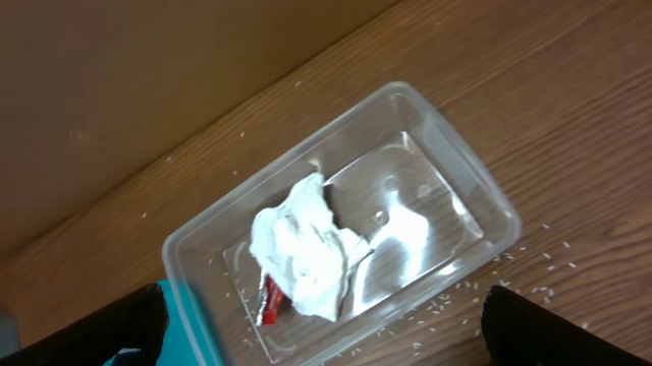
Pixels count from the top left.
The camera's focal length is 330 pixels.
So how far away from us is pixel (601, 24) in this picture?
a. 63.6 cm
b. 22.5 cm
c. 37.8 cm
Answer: c
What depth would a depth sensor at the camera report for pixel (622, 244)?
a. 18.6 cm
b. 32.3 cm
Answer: b
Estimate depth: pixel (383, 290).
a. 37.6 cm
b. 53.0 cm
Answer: a
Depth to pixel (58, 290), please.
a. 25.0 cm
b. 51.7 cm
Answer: b
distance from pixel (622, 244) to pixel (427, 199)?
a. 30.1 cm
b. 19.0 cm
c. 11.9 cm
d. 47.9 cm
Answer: b
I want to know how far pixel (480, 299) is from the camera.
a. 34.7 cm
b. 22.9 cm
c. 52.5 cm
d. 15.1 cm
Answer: a
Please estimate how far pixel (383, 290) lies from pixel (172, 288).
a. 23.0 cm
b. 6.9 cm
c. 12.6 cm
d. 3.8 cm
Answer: a
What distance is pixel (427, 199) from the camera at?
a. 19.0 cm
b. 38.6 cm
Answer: b
